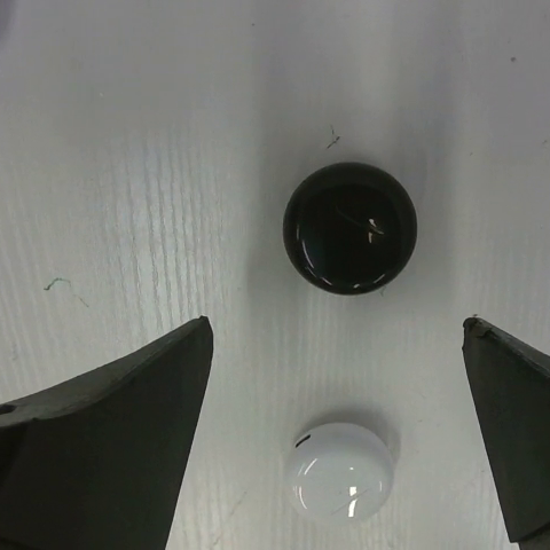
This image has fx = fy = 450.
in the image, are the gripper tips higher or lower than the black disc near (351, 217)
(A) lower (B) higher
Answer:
A
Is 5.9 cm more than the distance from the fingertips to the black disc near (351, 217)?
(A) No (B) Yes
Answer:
B
